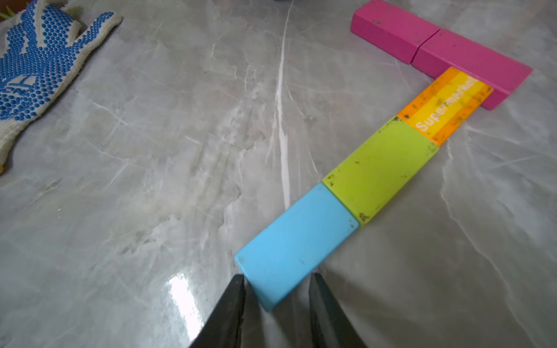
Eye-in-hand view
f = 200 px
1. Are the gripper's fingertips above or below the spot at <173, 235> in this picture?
below
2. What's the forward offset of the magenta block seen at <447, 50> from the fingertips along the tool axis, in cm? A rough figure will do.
approx. 10 centimeters
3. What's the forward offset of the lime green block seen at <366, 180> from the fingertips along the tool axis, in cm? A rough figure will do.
approx. 3 centimeters
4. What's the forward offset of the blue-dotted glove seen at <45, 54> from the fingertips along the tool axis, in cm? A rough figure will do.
approx. 16 centimeters
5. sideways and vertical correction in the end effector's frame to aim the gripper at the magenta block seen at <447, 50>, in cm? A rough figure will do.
12 centimeters right / 10 centimeters up
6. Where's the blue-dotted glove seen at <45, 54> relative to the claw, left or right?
left
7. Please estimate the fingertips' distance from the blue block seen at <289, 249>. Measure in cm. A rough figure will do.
approx. 2 centimeters
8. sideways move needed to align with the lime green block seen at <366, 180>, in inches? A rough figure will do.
2 inches right
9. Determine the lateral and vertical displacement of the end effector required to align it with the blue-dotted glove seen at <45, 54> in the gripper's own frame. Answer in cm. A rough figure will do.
23 centimeters left / 10 centimeters up
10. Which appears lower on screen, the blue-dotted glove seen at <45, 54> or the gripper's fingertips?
the gripper's fingertips
